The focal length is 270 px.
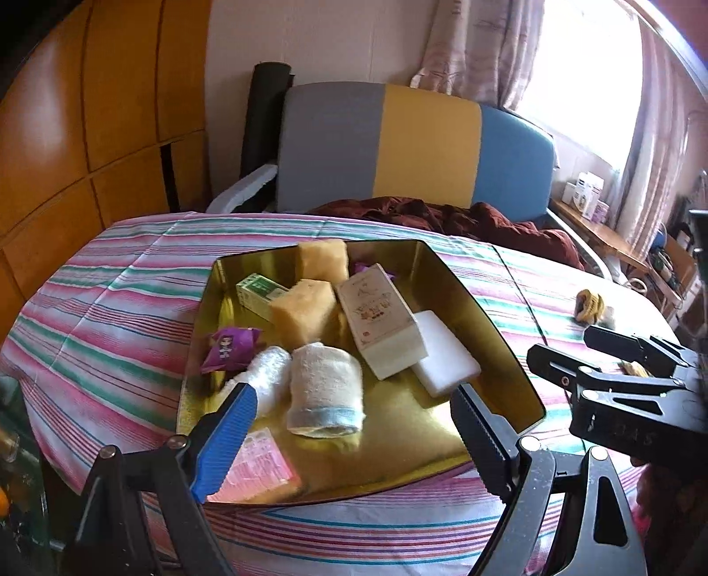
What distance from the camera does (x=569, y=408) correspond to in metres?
0.223

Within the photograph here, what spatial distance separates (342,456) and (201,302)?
0.192 m

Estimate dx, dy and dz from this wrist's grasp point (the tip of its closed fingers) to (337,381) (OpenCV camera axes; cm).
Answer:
(-1.0, 1.7, 6.2)

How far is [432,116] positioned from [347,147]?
1.129 feet

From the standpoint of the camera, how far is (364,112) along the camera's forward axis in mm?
798

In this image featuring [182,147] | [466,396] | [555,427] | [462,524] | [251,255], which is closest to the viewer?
[466,396]

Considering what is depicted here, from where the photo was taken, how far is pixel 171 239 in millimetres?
438

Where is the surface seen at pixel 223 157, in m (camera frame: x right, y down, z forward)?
(-0.672, -0.800, 1.142)

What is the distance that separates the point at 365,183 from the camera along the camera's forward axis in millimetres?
926

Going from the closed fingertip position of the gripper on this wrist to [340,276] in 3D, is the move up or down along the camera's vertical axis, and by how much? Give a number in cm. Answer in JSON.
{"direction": "up", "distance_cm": 7.4}

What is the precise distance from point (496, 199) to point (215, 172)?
136.6cm

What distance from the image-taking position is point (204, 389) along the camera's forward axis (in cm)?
21.1

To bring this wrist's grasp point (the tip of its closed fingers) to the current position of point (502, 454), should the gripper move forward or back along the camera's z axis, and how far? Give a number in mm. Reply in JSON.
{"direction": "back", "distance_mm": 64}

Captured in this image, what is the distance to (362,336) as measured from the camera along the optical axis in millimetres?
222

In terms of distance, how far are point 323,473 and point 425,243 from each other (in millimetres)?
295

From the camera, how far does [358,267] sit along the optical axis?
1.136 ft

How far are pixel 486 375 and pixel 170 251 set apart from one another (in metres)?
0.524

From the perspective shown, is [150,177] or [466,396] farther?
[150,177]

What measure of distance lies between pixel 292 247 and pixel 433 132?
0.836m

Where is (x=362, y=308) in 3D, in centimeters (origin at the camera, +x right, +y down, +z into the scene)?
(0.9, -0.1, 24.3)

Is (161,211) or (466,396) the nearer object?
(466,396)

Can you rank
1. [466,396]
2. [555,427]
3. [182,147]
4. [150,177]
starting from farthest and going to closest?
[182,147] → [150,177] → [555,427] → [466,396]

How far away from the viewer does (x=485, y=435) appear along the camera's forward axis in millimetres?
77

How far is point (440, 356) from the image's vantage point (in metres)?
0.246

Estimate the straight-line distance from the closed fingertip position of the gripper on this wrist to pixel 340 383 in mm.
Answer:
64

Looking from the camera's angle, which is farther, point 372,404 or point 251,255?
point 251,255

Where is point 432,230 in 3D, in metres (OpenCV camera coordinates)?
(0.222, -0.222, 0.710)
